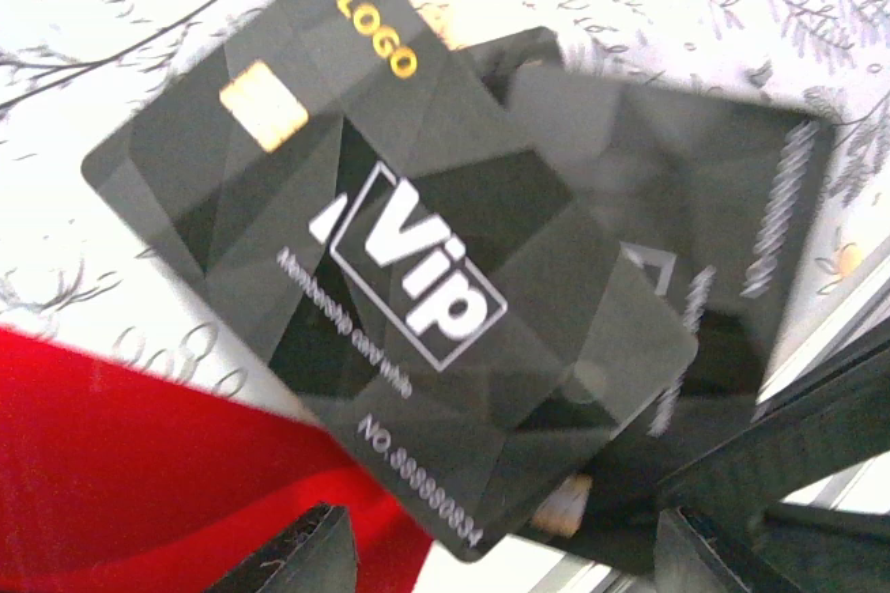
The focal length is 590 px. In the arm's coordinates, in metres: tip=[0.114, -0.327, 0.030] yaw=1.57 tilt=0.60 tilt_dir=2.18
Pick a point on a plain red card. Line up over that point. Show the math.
Plain red card: at (67, 449)
Where the gripper would land: (448, 488)
Gap right in the image ≈ -0.061 m
Gap up in the image ≈ 0.018 m
Image right, in the arm's axes = (cos(yaw), sin(yaw)) = (cos(1.57), sin(1.57)) = (0.001, 1.000)
Image up, in the arm's axes = (-sin(yaw), cos(yaw)) = (-1.000, 0.001)
Move = gap right × image right + gap up × image up = -0.061 × (0.001, 1.000) + 0.018 × (-1.000, 0.001) = (-0.018, -0.061) m
Goal = tip + move = (0.114, -0.327) + (-0.018, -0.061) = (0.096, -0.388) m
Distance to move = √((-0.018)² + (-0.061)²) = 0.064 m
Lined up already (within 0.02 m)? 0.064 ≥ 0.02, so no
